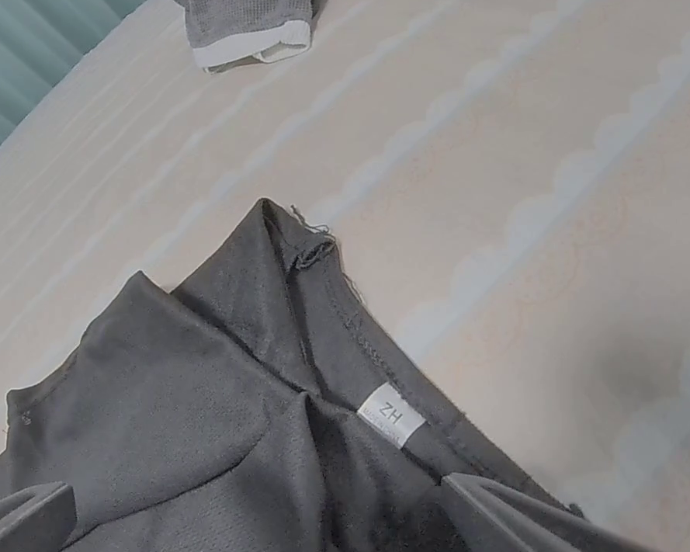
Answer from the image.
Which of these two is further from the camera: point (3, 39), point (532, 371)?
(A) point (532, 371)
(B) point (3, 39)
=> (B)
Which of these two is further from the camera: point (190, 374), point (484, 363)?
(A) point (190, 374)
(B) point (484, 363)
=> (A)
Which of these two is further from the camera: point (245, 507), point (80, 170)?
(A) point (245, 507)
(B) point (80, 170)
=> (B)
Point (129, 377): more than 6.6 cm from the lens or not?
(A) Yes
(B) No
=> (A)
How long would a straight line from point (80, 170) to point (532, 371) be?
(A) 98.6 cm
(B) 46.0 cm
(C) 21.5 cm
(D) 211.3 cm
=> (B)
